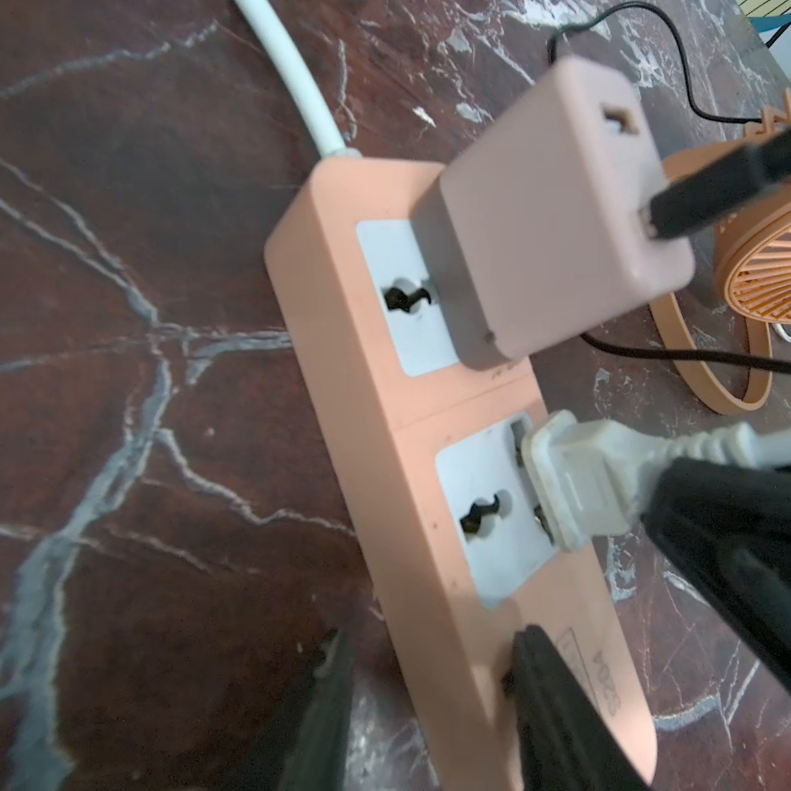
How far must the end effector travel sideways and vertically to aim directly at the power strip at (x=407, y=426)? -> For a straight-on approach to the power strip at (x=407, y=426), shift the end effector 0.5 centimetres left and 4.0 centimetres up.
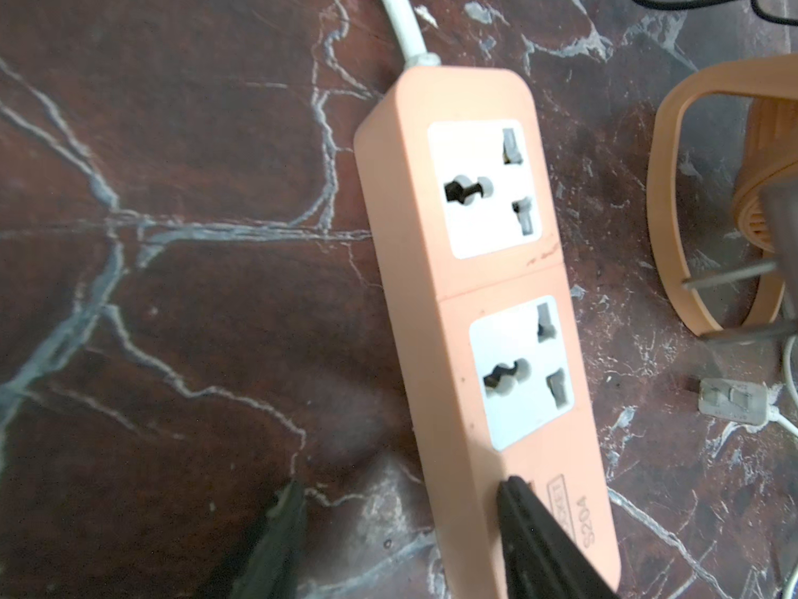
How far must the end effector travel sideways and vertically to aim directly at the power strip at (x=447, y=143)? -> For a straight-on approach to the power strip, shift the end effector 1.3 centimetres right and 7.8 centimetres up.
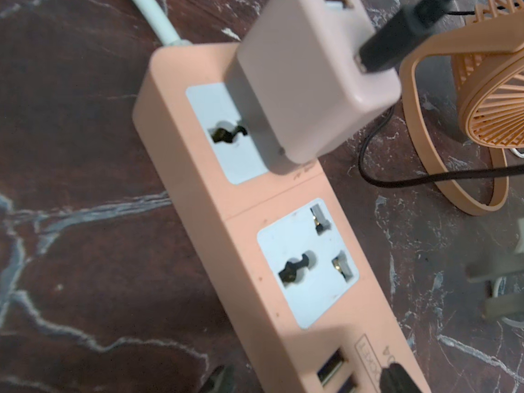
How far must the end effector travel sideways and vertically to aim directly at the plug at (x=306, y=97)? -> For a straight-on approach to the plug at (x=306, y=97), shift the end effector 0.0 centimetres left and 7.3 centimetres up.
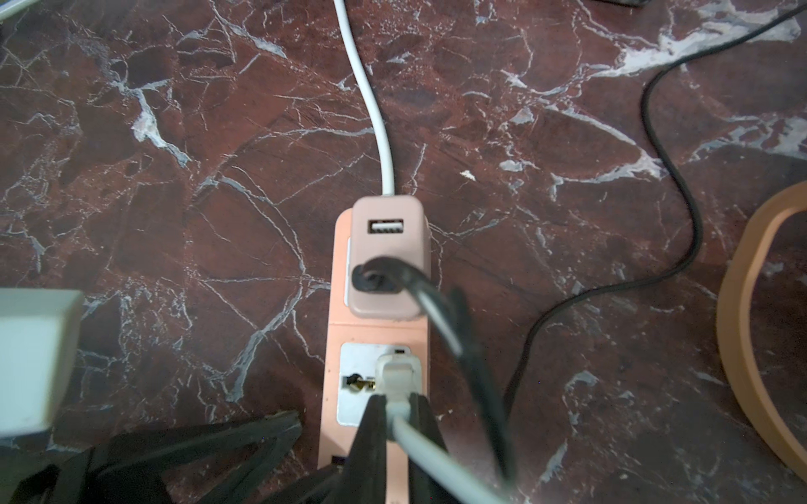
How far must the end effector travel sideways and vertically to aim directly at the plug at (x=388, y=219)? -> For a straight-on approach to the plug at (x=388, y=219), shift the end effector 0.4 centimetres left and 5.2 centimetres up.
